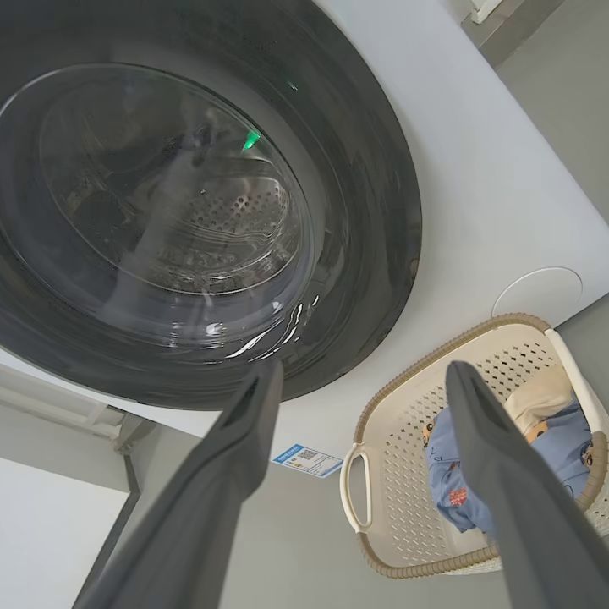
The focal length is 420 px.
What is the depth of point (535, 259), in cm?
43.3
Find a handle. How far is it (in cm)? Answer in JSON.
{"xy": [357, 453], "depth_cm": 49.8}
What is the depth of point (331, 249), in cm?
37.8
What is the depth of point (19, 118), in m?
0.31
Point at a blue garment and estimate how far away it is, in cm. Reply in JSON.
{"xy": [564, 441], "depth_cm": 33.8}
